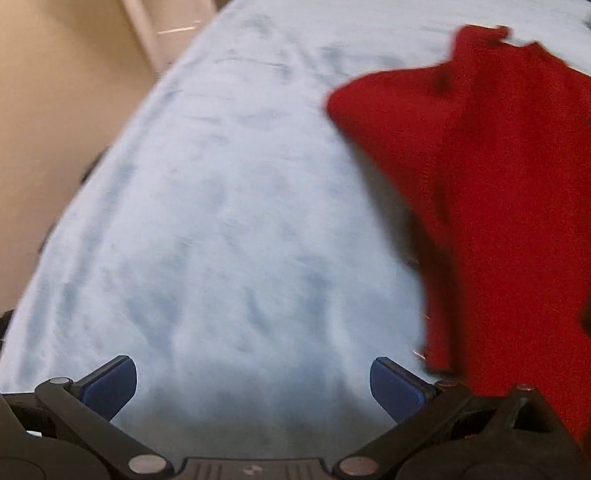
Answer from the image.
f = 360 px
What is the depth value of the spot at pixel [342, 443]?
19.0 centimetres
Estimate how far from the lens the pale blue blanket @ [216, 240] is.
27.1 centimetres
i need the depth for the spot at pixel [464, 21]
47.8 centimetres
The spot at pixel [298, 190] or the spot at pixel [30, 243], farther from camera?
the spot at pixel [30, 243]
